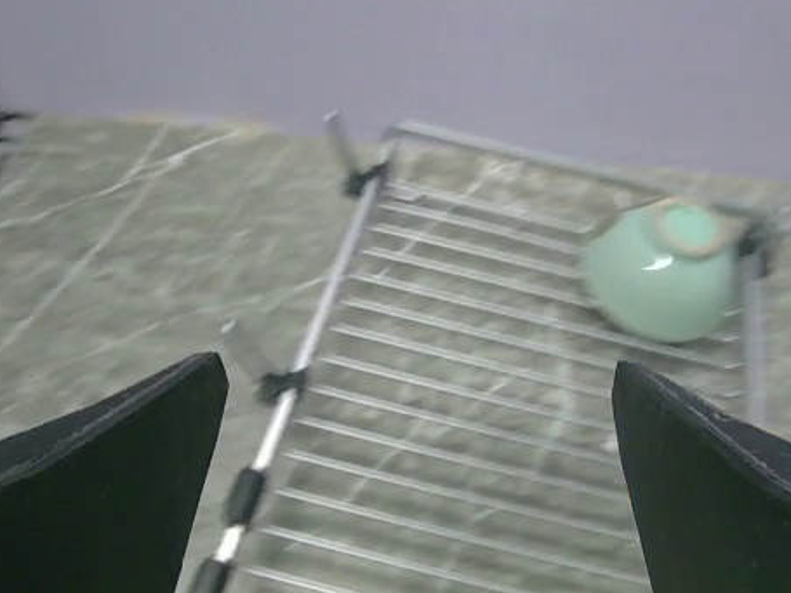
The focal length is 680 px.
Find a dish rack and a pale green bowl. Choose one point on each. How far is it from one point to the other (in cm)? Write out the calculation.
Dish rack: pixel (430, 545), depth: about 44.3 cm
Pale green bowl: pixel (661, 270), depth: about 47.1 cm
Gap across the image: about 24.1 cm
Depth gap = 47.1 - 44.3 = 2.8 cm
Straight-line distance = sqrt(gap across the image^2 + depth gap^2) = sqrt(24.1^2 + 2.8^2) = 24.3 cm
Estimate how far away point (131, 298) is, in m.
0.518
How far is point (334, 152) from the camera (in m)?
0.625
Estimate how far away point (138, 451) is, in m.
0.110
